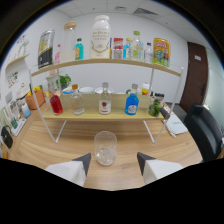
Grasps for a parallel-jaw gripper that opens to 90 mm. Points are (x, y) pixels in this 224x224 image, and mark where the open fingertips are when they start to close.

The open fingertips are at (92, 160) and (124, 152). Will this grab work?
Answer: No

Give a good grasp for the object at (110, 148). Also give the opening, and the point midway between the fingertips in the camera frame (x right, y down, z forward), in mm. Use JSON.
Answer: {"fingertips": [[91, 144], [119, 143]], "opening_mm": 83, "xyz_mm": [-19, 93, 245]}

